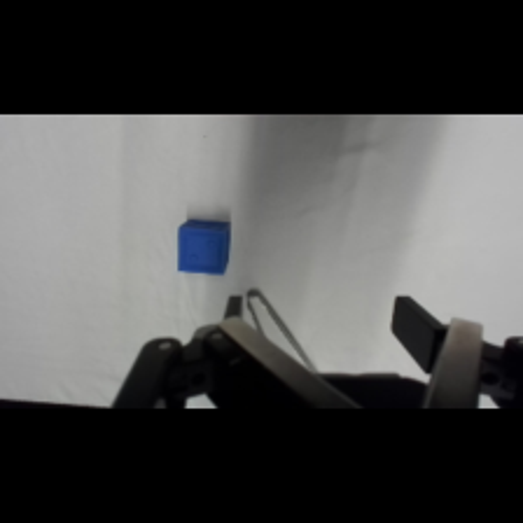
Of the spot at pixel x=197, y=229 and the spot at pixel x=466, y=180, the spot at pixel x=466, y=180 is lower.
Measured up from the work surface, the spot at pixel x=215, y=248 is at 4.7 centimetres.
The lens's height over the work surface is 37.9 centimetres.
